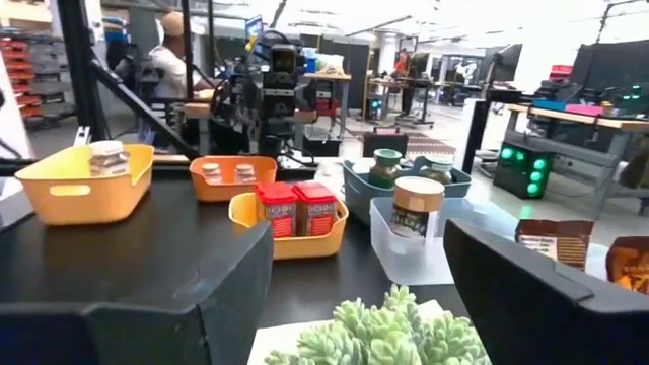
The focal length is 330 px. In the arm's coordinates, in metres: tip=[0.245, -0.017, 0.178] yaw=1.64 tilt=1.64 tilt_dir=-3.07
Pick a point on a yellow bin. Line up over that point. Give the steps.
Yellow bin: pixel (303, 246)
Going straight down, the gripper lands: below the picture
Offset right in the picture: about -0.026 m
Offset up in the picture: about 0.284 m
Picture right, in the arm's axes = (cos(yaw), sin(yaw)) = (cos(1.64), sin(1.64)) = (-0.069, 0.998)
Picture up, in the arm's axes = (-sin(yaw), cos(yaw)) = (-0.998, -0.069)
Move = offset right * picture right + offset up * picture up = -0.026 * (-0.069, 0.998) + 0.284 * (-0.998, -0.069) = (-0.282, -0.046) m
Target = tip + move = (0.245, -0.017) + (-0.282, -0.046) = (-0.037, -0.063) m
Distance to move = sqrt((-0.282)^2 + (-0.046)^2) = 0.286 m
Lined up before moving (within 0.02 m)? 0.286 >= 0.02, so no
